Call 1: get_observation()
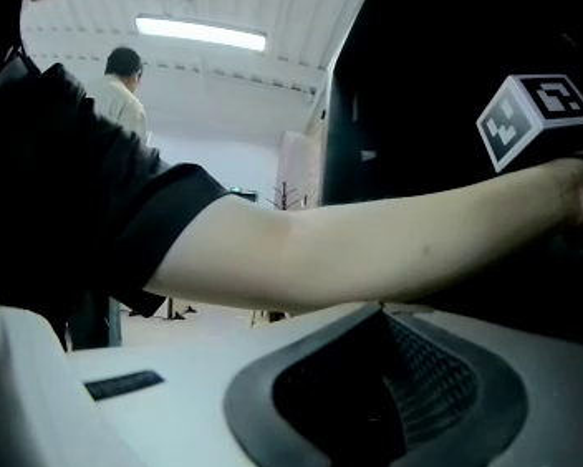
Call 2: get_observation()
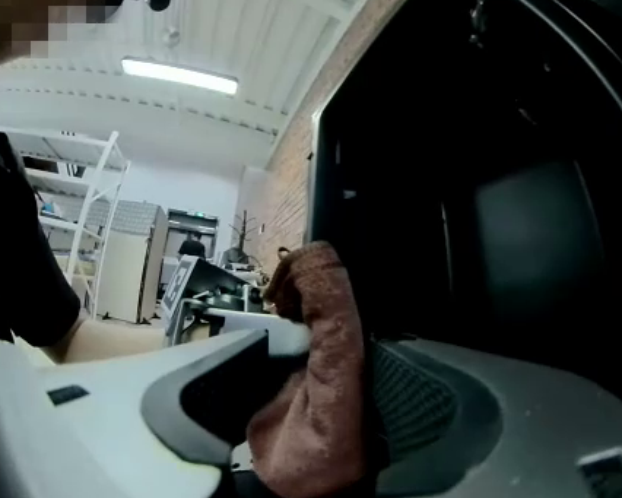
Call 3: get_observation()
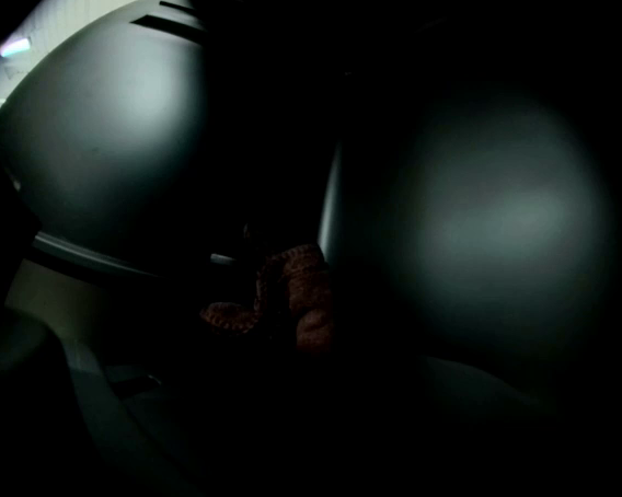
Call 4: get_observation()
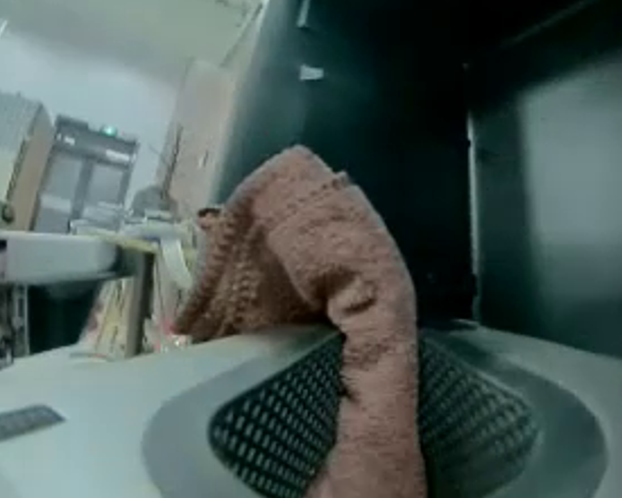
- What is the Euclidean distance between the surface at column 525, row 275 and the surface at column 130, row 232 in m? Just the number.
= 1.40
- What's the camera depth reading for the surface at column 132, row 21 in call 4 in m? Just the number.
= 2.54
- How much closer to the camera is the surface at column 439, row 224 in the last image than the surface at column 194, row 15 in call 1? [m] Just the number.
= 1.54
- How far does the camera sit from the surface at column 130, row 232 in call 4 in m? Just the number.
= 1.35
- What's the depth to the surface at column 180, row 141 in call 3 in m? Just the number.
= 0.08
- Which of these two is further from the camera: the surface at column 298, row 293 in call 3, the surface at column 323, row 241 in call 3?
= surface at column 323, row 241 in call 3
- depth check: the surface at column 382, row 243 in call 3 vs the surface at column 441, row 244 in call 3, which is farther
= surface at column 382, row 243 in call 3
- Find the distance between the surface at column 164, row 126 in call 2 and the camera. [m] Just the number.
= 2.41
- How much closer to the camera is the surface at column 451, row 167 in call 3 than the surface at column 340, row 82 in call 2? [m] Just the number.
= 0.22
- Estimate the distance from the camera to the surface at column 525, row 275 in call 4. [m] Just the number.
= 0.35
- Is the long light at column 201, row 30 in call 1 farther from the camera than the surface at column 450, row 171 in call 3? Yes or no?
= yes
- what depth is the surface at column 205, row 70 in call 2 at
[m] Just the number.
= 1.49
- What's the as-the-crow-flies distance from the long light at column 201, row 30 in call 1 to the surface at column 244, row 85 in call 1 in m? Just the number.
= 1.17
